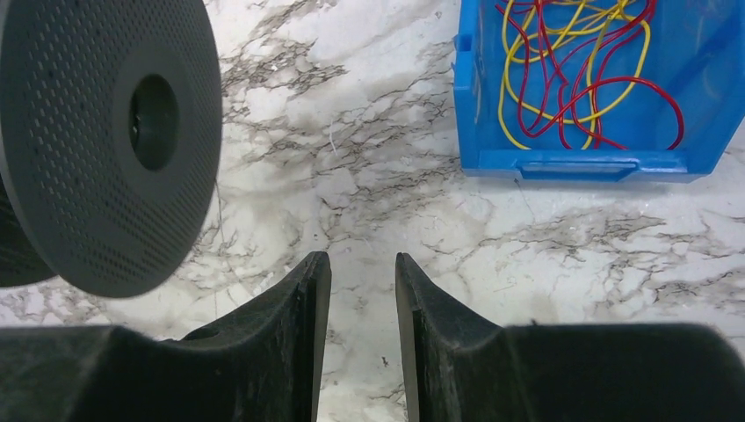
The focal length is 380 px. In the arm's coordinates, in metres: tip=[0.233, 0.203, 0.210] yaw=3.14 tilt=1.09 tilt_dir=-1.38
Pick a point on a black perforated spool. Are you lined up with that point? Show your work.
Black perforated spool: pixel (110, 70)
Going straight down, the gripper lands at: (450, 274)
Offset right in the picture: about -0.094 m
Offset up in the picture: about 0.079 m
Picture right, in the arm's axes = (cos(yaw), sin(yaw)) = (cos(3.14), sin(3.14)) = (-1.000, 0.002)
Picture up, in the arm's axes = (-sin(yaw), cos(yaw)) = (-0.002, -1.000)
Move = offset right * picture right + offset up * picture up = -0.094 * (-1.000, 0.002) + 0.079 * (-0.002, -1.000) = (0.094, -0.079) m
Target = tip + move = (0.233, 0.203) + (0.094, -0.079) = (0.327, 0.124) m
Length of the move = sqrt(0.094^2 + (-0.079)^2) = 0.123 m
Lined up (within 0.02 m)? 0.123 >= 0.02, so no
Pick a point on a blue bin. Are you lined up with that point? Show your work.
Blue bin: pixel (694, 66)
Going straight down, the gripper lands at: (450, 274)
Offset right in the picture: about 0.169 m
Offset up in the picture: about 0.122 m
Picture right, in the arm's axes = (cos(yaw), sin(yaw)) = (cos(3.14), sin(3.14)) = (-1.000, 0.002)
Picture up, in the arm's axes = (-sin(yaw), cos(yaw)) = (-0.002, -1.000)
Move = offset right * picture right + offset up * picture up = 0.169 * (-1.000, 0.002) + 0.122 * (-0.002, -1.000) = (-0.169, -0.122) m
Target = tip + move = (0.233, 0.203) + (-0.169, -0.122) = (0.064, 0.081) m
Length of the move = sqrt((-0.169)^2 + (-0.122)^2) = 0.208 m
Lined up (within 0.02 m)? 0.208 >= 0.02, so no
